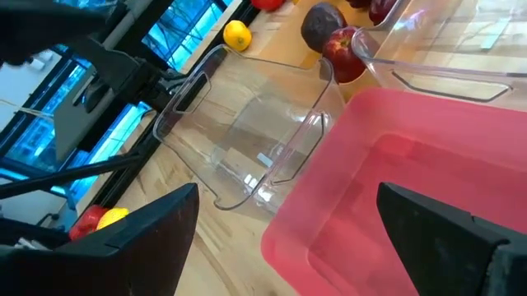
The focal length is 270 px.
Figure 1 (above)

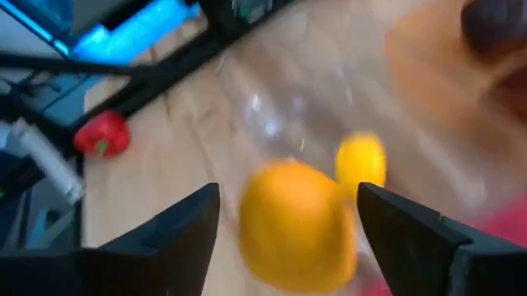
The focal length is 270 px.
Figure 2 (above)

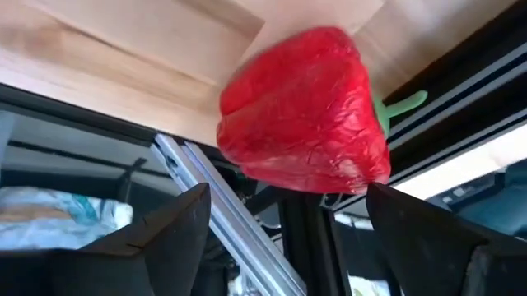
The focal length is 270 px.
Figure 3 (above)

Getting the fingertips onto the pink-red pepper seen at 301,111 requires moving 0.2 cm to the right, 3.3 cm up and 0.8 cm forward.
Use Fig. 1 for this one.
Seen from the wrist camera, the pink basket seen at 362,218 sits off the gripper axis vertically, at 10.2 cm down.
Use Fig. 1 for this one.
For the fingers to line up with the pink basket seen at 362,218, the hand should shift 8.3 cm to the right.
